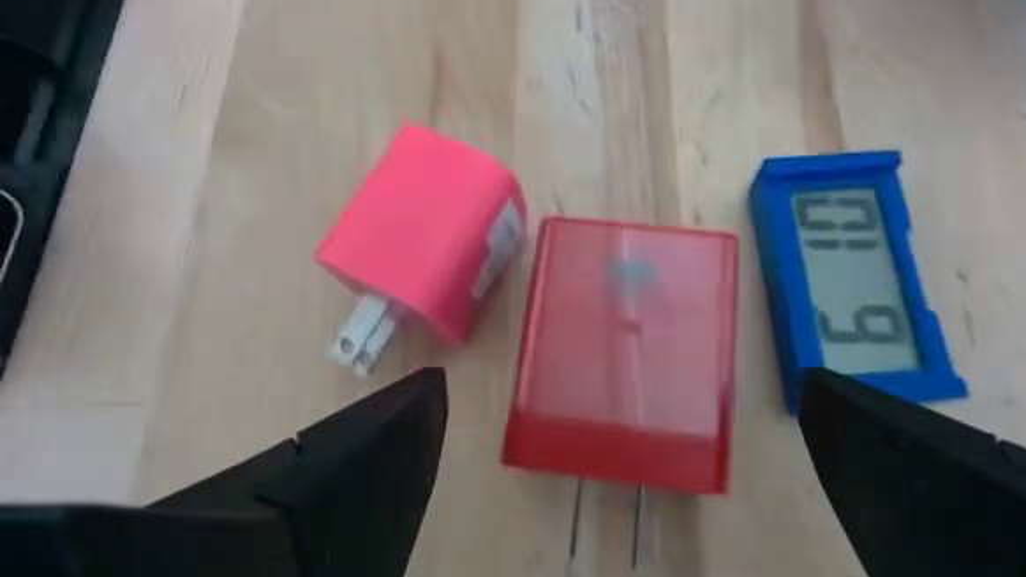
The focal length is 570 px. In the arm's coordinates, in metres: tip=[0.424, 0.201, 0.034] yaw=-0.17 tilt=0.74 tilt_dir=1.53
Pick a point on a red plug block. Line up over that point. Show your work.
Red plug block: pixel (626, 352)
Spot straight below the gripper: (622, 392)
Offset right in the image ~ 0.001 m
Offset up in the image ~ 0.008 m
Image right, in the arm's axes = (cos(yaw), sin(yaw)) = (cos(-0.17), sin(-0.17)) = (0.986, -0.169)
Image up, in the arm's axes = (-sin(yaw), cos(yaw)) = (0.169, 0.986)
Move = offset right * image right + offset up * image up = 0.001 * (0.986, -0.169) + 0.008 * (0.169, 0.986) = (0.002, 0.008) m
Goal = tip + move = (0.424, 0.201) + (0.002, 0.008) = (0.426, 0.209) m
Length of the move = sqrt(0.002**2 + 0.008**2) = 0.008 m
Lined up to begin with (within 0.02 m)? 0.008 < 0.02, so yes
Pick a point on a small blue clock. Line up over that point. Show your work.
Small blue clock: pixel (852, 272)
Spot straight below the gripper: (622, 392)
Offset right in the image ~ 0.054 m
Offset up in the image ~ 0.030 m
Image right, in the arm's axes = (cos(yaw), sin(yaw)) = (cos(-0.17), sin(-0.17)) = (0.986, -0.169)
Image up, in the arm's axes = (-sin(yaw), cos(yaw)) = (0.169, 0.986)
Move = offset right * image right + offset up * image up = 0.054 * (0.986, -0.169) + 0.030 * (0.169, 0.986) = (0.058, 0.020) m
Goal = tip + move = (0.424, 0.201) + (0.058, 0.020) = (0.482, 0.221) m
Length of the move = sqrt(0.058**2 + 0.020**2) = 0.061 m
Lined up to begin with (within 0.02 m)? 0.061 >= 0.02, so no
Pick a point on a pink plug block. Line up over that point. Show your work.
Pink plug block: pixel (423, 228)
Spot straight below the gripper: (622, 392)
Offset right in the image ~ -0.041 m
Offset up in the image ~ 0.034 m
Image right, in the arm's axes = (cos(yaw), sin(yaw)) = (cos(-0.17), sin(-0.17)) = (0.986, -0.169)
Image up, in the arm's axes = (-sin(yaw), cos(yaw)) = (0.169, 0.986)
Move = offset right * image right + offset up * image up = -0.041 * (0.986, -0.169) + 0.034 * (0.169, 0.986) = (-0.035, 0.040) m
Goal = tip + move = (0.424, 0.201) + (-0.035, 0.040) = (0.389, 0.241) m
Length of the move = sqrt((-0.035)**2 + 0.040**2) = 0.053 m
Lined up to begin with (within 0.02 m)? 0.053 >= 0.02, so no
